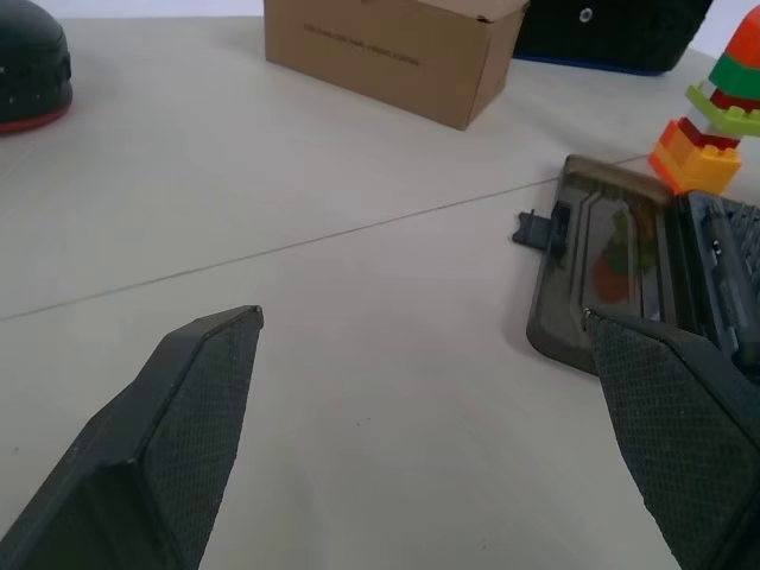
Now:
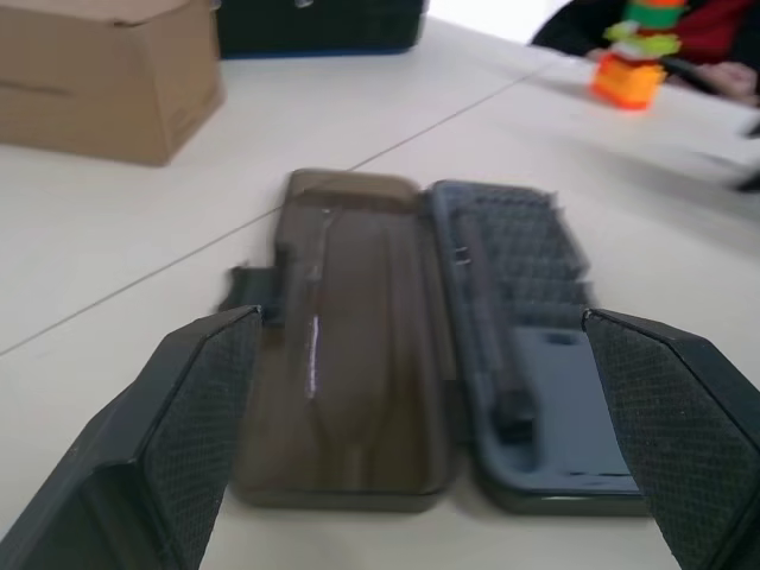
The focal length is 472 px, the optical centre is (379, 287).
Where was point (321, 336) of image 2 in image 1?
[589, 273]
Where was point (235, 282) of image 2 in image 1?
[522, 223]
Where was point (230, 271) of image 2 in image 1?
[518, 215]
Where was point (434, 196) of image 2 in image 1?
[686, 200]
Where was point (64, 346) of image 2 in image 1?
[414, 229]
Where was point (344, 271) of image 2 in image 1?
[606, 236]
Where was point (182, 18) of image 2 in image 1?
[510, 21]
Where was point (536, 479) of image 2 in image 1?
out of view
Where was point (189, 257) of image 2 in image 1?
[487, 197]
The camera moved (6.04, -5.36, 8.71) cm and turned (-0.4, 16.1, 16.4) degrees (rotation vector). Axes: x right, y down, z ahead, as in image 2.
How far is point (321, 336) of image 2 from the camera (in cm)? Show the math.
In image 1: (589, 273)
Lens distortion: small
Corrected for the turn = (589, 273) rotated by (0.4, -16.1, -16.4) degrees = (434, 235)
Shift in x = 434 - 321 = 113 px
Pixels from centre = 434 - 379 = 55 px
Depth = (focal length * move right - pixels from centre * move ahead) / shift = (472 * 6.04 - 55 * 8.71) / 113 = (2850.88 - 479.05) / 113 = 2371.83 / 113 = 21.0 cm
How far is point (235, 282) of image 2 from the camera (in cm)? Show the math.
In image 1: (522, 223)
Lens distortion: small
Corrected for the turn = (522, 223) rotated by (0.4, -16.1, -16.4) degrees = (364, 204)
Shift in x = 364 - 235 = 129 px
Pixels from centre = 364 - 379 = -15 px
Depth = (focal length * move right - pixels from centre * move ahead) / shift = (472 * 6.04 - (-15) * 8.71) / 129 = (2850.88 - (-130.65)) / 129 = 2981.53 / 129 = 23.1 cm
